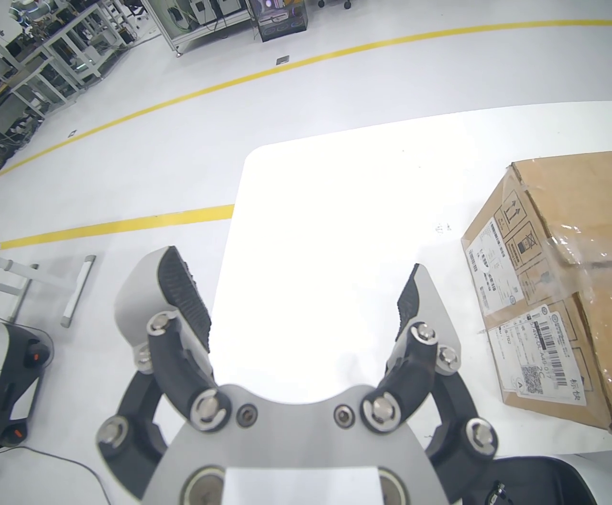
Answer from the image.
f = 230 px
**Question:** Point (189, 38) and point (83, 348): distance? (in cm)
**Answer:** 328 cm

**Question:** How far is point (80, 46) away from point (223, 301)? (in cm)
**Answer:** 528 cm

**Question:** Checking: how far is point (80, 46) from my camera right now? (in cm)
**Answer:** 305 cm

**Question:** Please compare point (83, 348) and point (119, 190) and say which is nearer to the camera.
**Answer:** point (83, 348)

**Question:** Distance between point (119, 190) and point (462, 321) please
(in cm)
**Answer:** 225 cm

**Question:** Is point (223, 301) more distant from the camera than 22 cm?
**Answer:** yes

